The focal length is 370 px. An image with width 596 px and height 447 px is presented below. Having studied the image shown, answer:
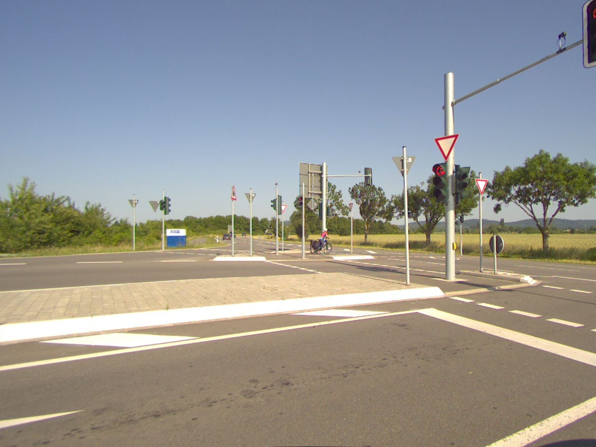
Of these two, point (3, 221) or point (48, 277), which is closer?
point (48, 277)

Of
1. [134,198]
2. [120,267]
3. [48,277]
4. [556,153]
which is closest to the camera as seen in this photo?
[48,277]

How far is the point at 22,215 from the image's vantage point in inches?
1057

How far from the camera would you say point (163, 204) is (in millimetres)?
25114

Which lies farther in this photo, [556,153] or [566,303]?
[556,153]

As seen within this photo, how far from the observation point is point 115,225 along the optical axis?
44765mm

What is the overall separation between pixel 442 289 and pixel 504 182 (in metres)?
29.8

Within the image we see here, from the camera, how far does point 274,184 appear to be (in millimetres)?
22614

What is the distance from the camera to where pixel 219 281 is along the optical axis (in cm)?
874

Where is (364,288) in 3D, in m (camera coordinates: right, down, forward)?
(1.40, 1.32, 7.61)

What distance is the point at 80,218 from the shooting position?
35111 millimetres

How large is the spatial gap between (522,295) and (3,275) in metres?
12.7

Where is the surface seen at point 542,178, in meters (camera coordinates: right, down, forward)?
(21.79, -3.83, 31.67)

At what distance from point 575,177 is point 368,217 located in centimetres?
3125

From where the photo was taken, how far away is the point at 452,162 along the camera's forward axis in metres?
10.9

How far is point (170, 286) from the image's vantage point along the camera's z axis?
7.86m

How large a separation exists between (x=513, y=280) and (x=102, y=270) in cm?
1217

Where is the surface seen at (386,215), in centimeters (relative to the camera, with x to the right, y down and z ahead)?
(1240, -108, 5105)

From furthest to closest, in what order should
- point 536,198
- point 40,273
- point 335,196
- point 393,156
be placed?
point 335,196 → point 536,198 → point 40,273 → point 393,156

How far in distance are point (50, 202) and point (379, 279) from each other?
34.7m

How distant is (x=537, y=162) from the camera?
104 ft

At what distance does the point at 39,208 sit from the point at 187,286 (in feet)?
106

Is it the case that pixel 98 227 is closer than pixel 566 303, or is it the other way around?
pixel 566 303
